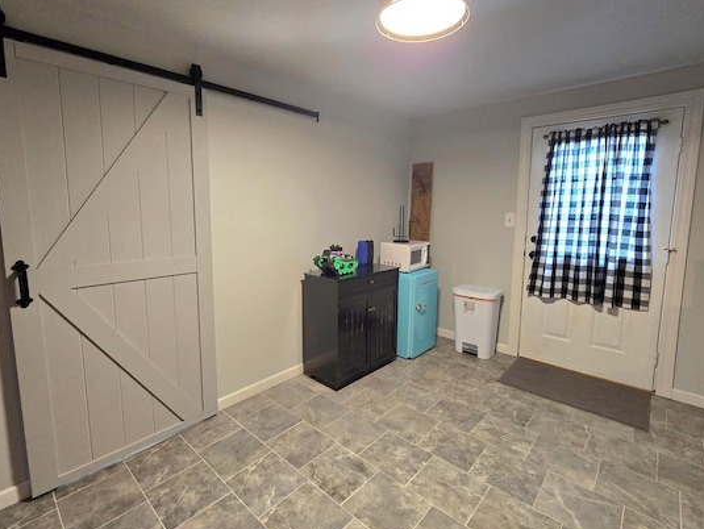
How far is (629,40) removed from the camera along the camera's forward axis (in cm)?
206

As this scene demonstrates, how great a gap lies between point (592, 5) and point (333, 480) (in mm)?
2718

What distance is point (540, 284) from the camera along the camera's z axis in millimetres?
3158

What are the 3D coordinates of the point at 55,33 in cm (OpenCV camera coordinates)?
(-143, -112, 150)

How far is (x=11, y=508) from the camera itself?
157 centimetres

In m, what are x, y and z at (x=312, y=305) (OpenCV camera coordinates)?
(-0.33, 0.33, 2.76)

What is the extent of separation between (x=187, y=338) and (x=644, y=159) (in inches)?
137

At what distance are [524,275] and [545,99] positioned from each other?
1563 millimetres

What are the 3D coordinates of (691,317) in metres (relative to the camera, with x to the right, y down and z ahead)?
(2.42, 0.37, 2.61)

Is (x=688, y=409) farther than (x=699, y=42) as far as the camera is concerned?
Yes

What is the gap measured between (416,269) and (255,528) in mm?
2377

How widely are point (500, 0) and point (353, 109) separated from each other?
163 cm

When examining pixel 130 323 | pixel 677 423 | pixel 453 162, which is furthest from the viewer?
pixel 453 162

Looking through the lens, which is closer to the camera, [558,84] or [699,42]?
[699,42]

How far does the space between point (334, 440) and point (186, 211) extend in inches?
65.9

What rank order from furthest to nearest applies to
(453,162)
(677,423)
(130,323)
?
(453,162)
(677,423)
(130,323)

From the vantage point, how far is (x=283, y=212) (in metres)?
2.61

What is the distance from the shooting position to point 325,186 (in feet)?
9.60

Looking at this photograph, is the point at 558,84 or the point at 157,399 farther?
the point at 558,84

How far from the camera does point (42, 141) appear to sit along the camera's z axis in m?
1.49

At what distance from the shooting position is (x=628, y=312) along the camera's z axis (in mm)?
2845

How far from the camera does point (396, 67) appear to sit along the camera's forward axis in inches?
93.4

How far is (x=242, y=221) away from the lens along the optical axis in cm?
235
